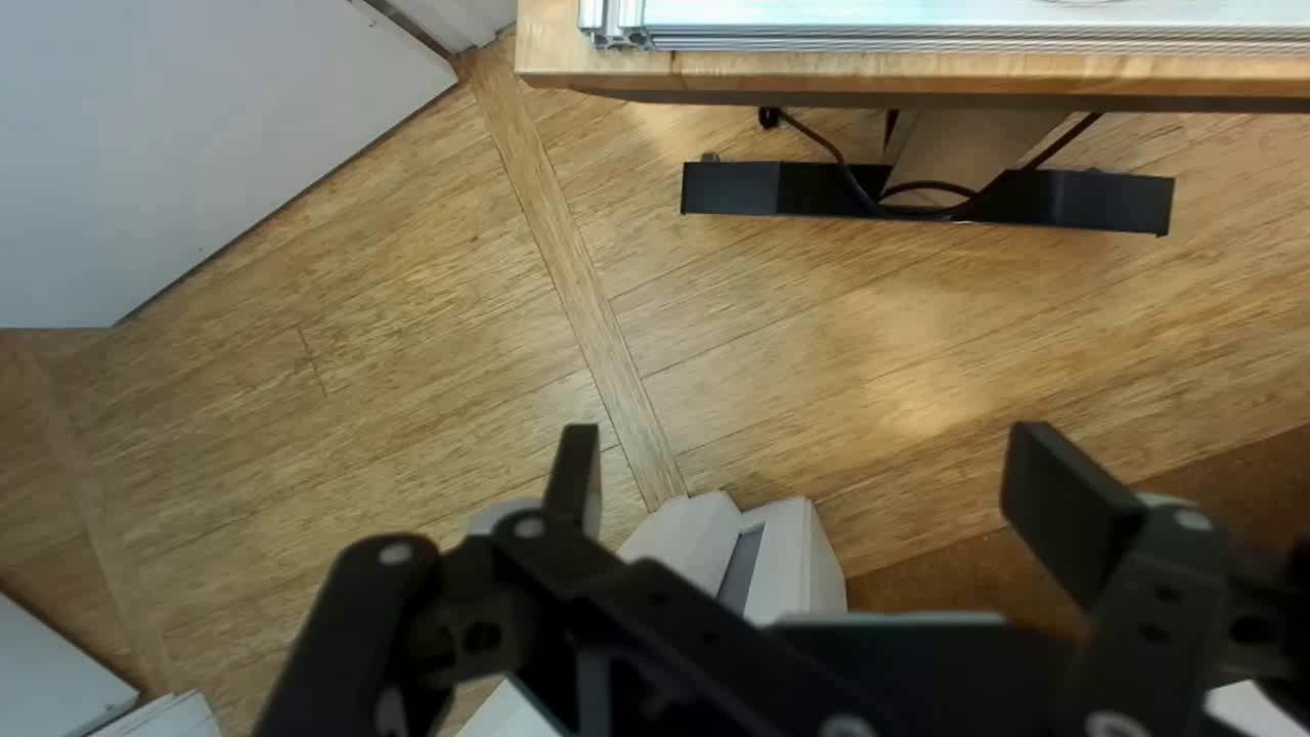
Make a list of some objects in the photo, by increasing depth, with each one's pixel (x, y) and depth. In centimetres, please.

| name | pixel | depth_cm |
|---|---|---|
| black metal table leg | [1082, 200] | 95.2 |
| white door | [139, 138] | 96.0 |

